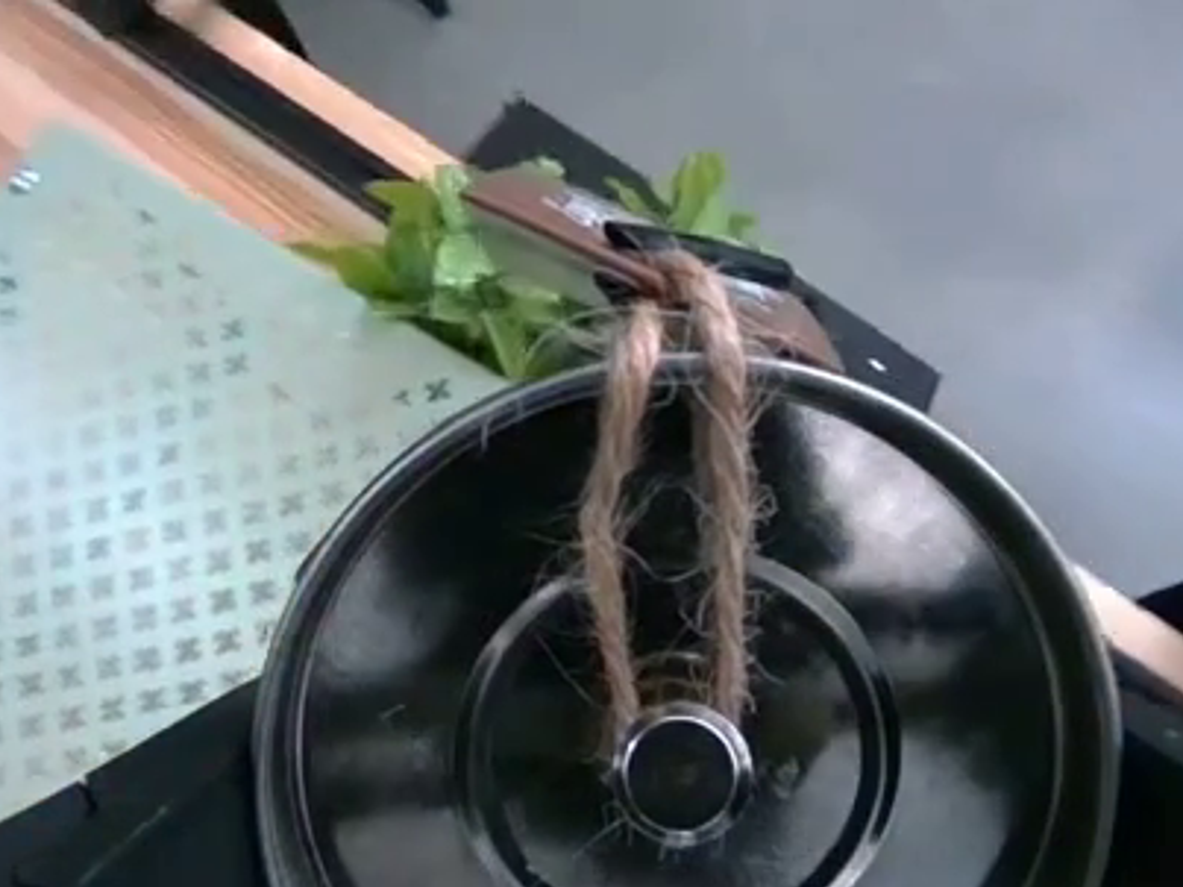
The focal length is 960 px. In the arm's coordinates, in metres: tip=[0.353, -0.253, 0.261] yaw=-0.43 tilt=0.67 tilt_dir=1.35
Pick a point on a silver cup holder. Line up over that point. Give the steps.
Silver cup holder: pixel (694, 747)
Going straight down, the gripper lands at: (680, 691)
Error right in the picture ≈ 0.002 m
Error up in the picture ≈ -0.008 m
Picture right, in the arm's axes = (cos(yaw), sin(yaw)) = (cos(-0.43), sin(-0.43)) = (0.909, -0.417)
Picture up, in the arm's axes = (-sin(yaw), cos(yaw)) = (0.417, 0.909)
Move = error right · picture right + error up · picture up = 0.002 · (0.909, -0.417) + (-0.008) · (0.417, 0.909) = (-0.002, -0.008) m
Target = tip + move = (0.353, -0.253) + (-0.002, -0.008) = (0.351, -0.261) m
Length of the move = √((-0.002)² + (-0.008)²) = 0.008 m
Lined up to begin with (within 0.02 m)? 0.008 < 0.02, so yes
